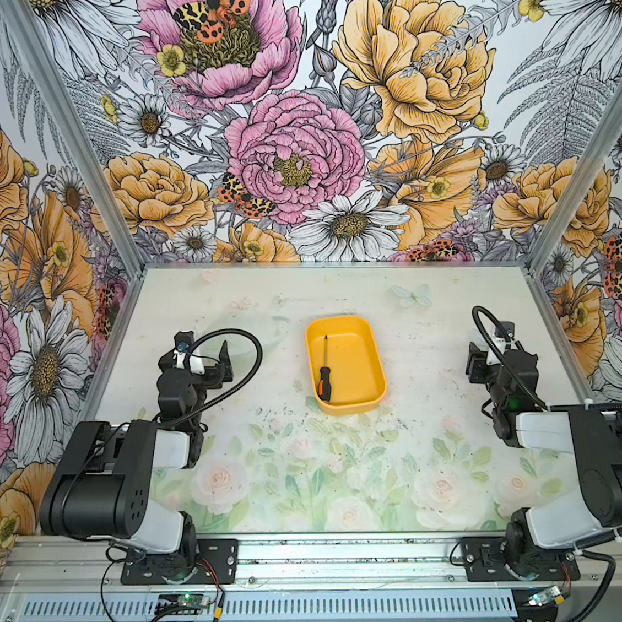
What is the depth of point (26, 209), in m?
0.81
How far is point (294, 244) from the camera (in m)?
1.23
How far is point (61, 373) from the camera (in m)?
0.92
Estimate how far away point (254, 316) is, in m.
1.12
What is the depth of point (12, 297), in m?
0.77
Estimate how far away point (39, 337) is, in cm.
84.9
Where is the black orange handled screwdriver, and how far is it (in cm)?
(324, 392), 94.5 cm
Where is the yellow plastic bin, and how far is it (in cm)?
(348, 346), 105.6 cm
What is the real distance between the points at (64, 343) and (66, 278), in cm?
14.5
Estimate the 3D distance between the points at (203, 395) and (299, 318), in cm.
38.7
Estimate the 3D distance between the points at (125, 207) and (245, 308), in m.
0.42
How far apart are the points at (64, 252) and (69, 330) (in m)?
0.18
